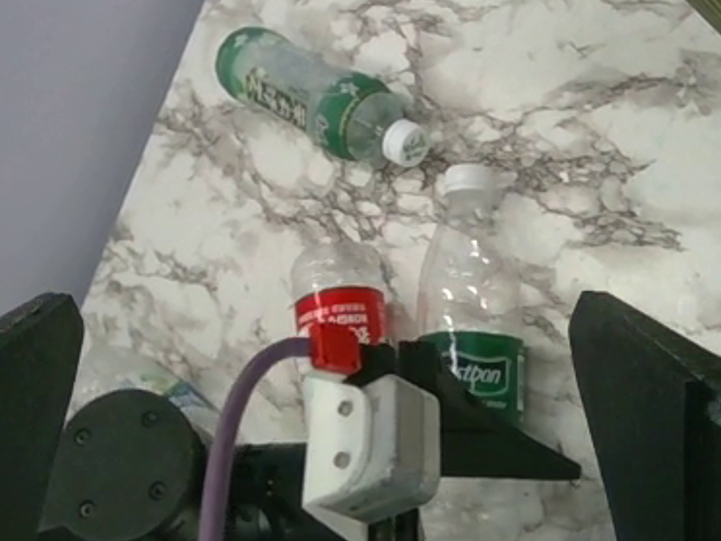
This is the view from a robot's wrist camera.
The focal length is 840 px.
Operator: What is the Euclidean distance between the point at (287, 14) and the point at (347, 253)? [cm] Number only.
Robot: 24.9
Operator: depth of the point at (584, 68)
[cm] Number only.
Robot: 54.2
Operator: Now find how far the point at (495, 534) is from the point at (109, 497). [cm] Number only.
Robot: 27.8
Operator: The point at (140, 287) — depth? [cm] Number only.
Robot: 79.8
Operator: Which of the point at (347, 253) or the point at (287, 14) is the shorter distance from the camera?
Robot: point at (347, 253)
Operator: I want to know how far the point at (584, 68) is from the point at (140, 287). [cm] Number only.
Robot: 46.1
Operator: Give the depth of the point at (109, 497) relative to the camera. [cm] Number only.
Robot: 31.4
Operator: Camera-to-point at (495, 534) range? [cm] Number only.
Robot: 51.8
